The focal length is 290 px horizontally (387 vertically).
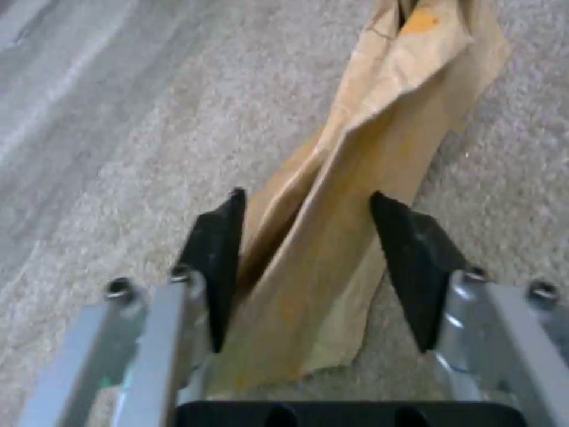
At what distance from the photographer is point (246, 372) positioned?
0.389 feet

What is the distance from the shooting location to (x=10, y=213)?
268mm

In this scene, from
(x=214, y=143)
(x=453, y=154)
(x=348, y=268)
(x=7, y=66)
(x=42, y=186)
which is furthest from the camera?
(x=7, y=66)

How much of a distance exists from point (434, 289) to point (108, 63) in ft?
1.172

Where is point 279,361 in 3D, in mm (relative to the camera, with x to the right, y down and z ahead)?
(-3, 47, 121)

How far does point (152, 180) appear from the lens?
0.713 ft

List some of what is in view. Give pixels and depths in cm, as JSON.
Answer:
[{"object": "brown paper bag", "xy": [355, 196], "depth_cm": 11.6}]

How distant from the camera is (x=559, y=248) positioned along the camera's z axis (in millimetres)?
117

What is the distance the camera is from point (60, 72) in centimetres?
34.6

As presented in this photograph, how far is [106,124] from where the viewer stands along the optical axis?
0.268 meters

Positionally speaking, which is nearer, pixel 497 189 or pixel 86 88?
pixel 497 189

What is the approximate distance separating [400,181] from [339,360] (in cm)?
6.5

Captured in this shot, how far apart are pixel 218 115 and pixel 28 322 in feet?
0.587

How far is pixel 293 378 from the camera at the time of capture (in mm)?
127

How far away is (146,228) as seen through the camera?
0.661 ft

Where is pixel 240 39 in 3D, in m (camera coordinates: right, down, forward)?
(-0.038, -0.111, 0.244)

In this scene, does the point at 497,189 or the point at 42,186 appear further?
the point at 42,186

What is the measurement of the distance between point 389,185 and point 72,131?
0.307 meters
